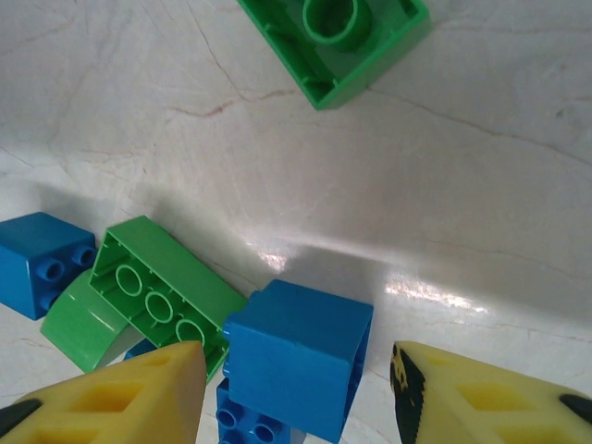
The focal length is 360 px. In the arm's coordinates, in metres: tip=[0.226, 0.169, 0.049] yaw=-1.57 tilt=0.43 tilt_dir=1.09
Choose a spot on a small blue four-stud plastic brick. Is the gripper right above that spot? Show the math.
Small blue four-stud plastic brick: pixel (46, 252)
Going straight down, the gripper lands at: (316, 330)
Error right in the image: about -0.120 m
Error up in the image: about 0.009 m
Image right, in the arm's axes = (cos(yaw), sin(yaw)) = (cos(-1.57), sin(-1.57)) = (0.001, -1.000)
Image up, in the arm's axes = (-sin(yaw), cos(yaw)) = (1.000, 0.001)
Move = error right * image right + error up * image up = -0.120 * (0.001, -1.000) + 0.009 * (1.000, 0.001) = (0.009, 0.120) m
Goal = tip + move = (0.226, 0.169) + (0.009, 0.120) = (0.235, 0.289) m
Distance to move = sqrt(0.009^2 + 0.120^2) = 0.120 m
Lined up (within 0.02 m)? 0.120 >= 0.02, so no
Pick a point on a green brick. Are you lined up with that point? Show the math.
Green brick: pixel (83, 326)
Going straight down, the gripper lands at: (316, 330)
Error right in the image: about -0.103 m
Error up in the image: about -0.021 m
Image right, in the arm's axes = (cos(yaw), sin(yaw)) = (cos(-1.57), sin(-1.57)) = (0.001, -1.000)
Image up, in the arm's axes = (-sin(yaw), cos(yaw)) = (1.000, 0.001)
Move = error right * image right + error up * image up = -0.103 * (0.001, -1.000) + (-0.021) * (1.000, 0.001) = (-0.021, 0.103) m
Goal = tip + move = (0.226, 0.169) + (-0.021, 0.103) = (0.205, 0.272) m
Distance to move = sqrt((-0.021)^2 + 0.103^2) = 0.105 m
Lined up (within 0.02 m)? 0.105 >= 0.02, so no
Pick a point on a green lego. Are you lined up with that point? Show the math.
Green lego: pixel (154, 282)
Going straight down, the gripper lands at: (316, 330)
Error right in the image: about -0.070 m
Error up in the image: about 0.000 m
Image right, in the arm's axes = (cos(yaw), sin(yaw)) = (cos(-1.57), sin(-1.57)) = (0.001, -1.000)
Image up, in the arm's axes = (-sin(yaw), cos(yaw)) = (1.000, 0.001)
Move = error right * image right + error up * image up = -0.070 * (0.001, -1.000) + 0.000 * (1.000, 0.001) = (0.000, 0.070) m
Goal = tip + move = (0.226, 0.169) + (0.000, 0.070) = (0.226, 0.239) m
Distance to move = sqrt(0.000^2 + 0.070^2) = 0.070 m
Lined up (within 0.02 m)? 0.070 >= 0.02, so no
